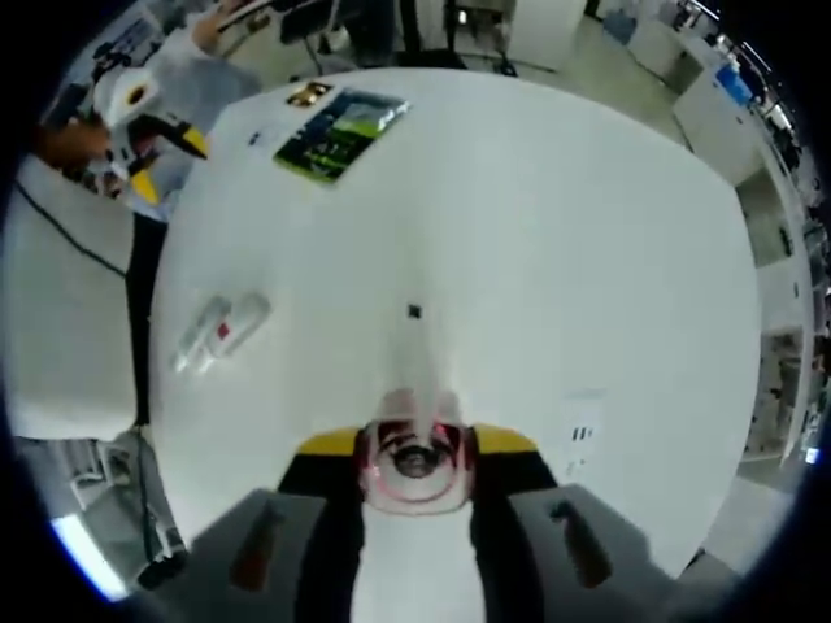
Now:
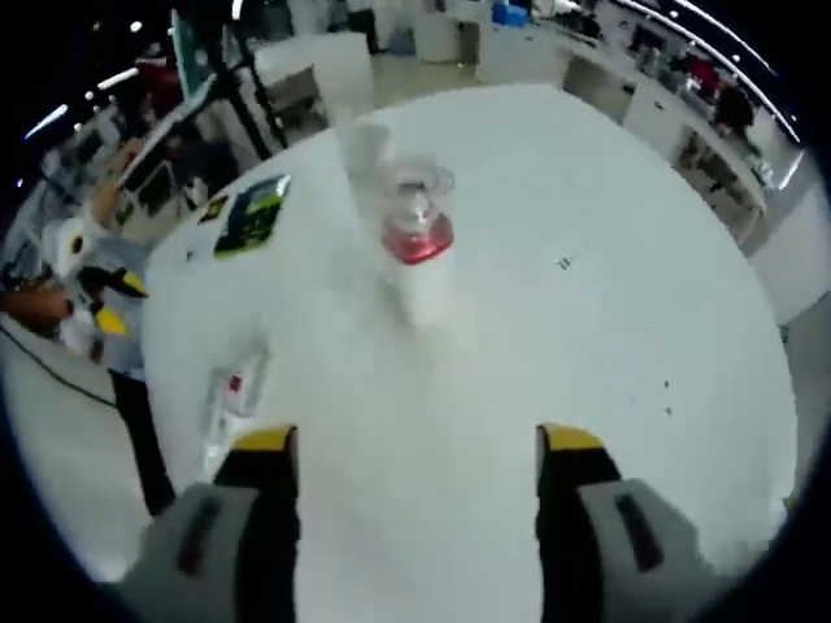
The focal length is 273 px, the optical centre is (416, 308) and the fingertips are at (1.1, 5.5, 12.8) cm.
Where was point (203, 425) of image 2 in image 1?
[186, 339]
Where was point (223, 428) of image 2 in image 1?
[199, 356]
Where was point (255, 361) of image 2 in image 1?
[250, 322]
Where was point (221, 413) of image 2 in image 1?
[202, 344]
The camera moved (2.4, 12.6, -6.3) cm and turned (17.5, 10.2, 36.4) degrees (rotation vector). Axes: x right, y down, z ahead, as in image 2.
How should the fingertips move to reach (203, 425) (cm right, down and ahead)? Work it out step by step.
In image 1: (186, 339)
Lens distortion: too large to triangulate
Depth ≈ 20.3 cm
Right of the camera ≈ -22.8 cm
Down from the camera ≈ 12.5 cm
Offset = (right, down, depth) − fingertips = (-22.8, 12.5, 20.3) − (1.1, 5.5, 12.8) = (-23.9, 7.0, 7.5) cm
Between the fingers? no
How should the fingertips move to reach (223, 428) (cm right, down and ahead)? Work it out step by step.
In image 1: (199, 356)
Lens distortion: too large to triangulate
Depth ≈ 20.5 cm
Right of the camera ≈ -19.6 cm
Down from the camera ≈ 12.3 cm
Offset = (right, down, depth) − fingertips = (-19.6, 12.3, 20.5) − (1.1, 5.5, 12.8) = (-20.7, 6.8, 7.7) cm
Between the fingers? no
